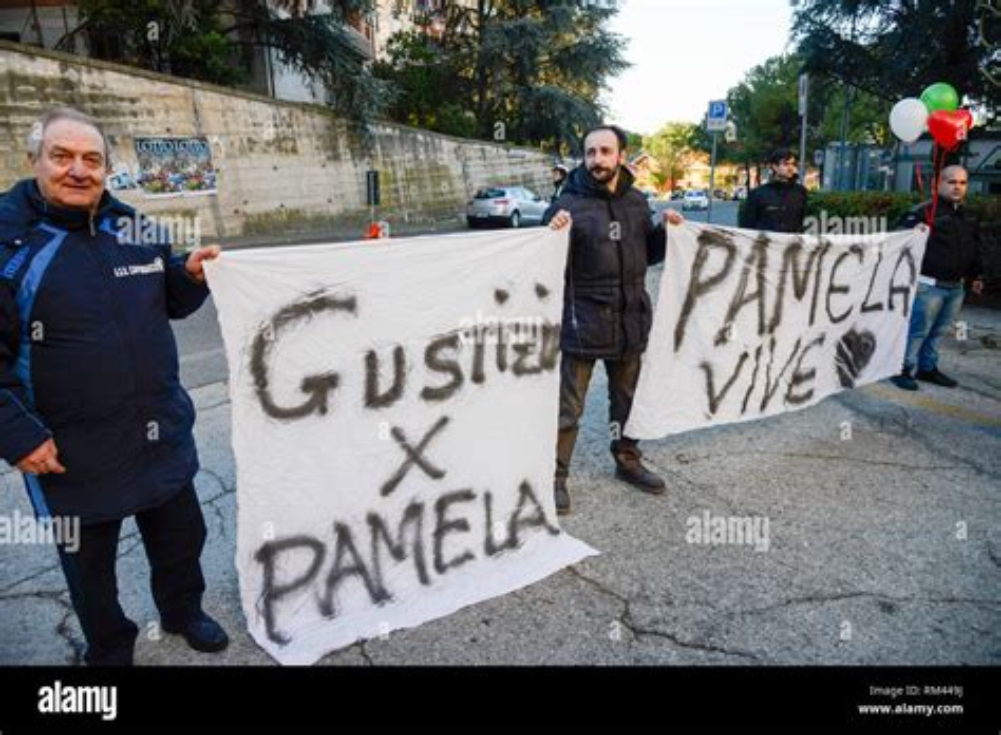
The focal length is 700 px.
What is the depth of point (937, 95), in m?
6.246
